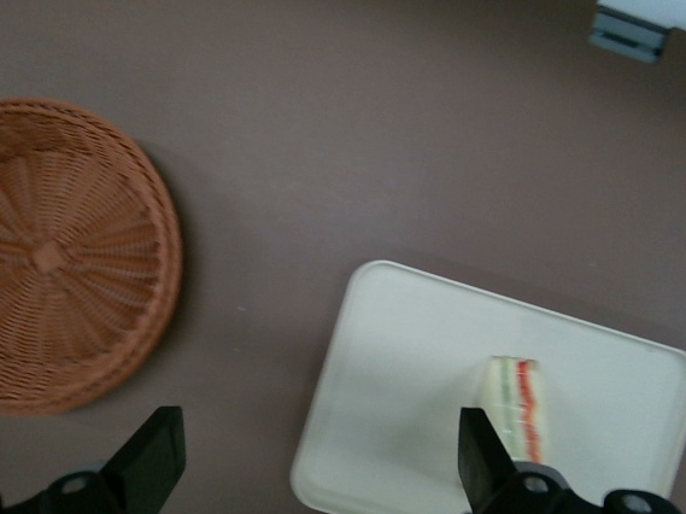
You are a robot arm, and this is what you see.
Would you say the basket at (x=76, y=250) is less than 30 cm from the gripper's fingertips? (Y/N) N.
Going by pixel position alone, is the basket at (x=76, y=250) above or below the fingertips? Above.
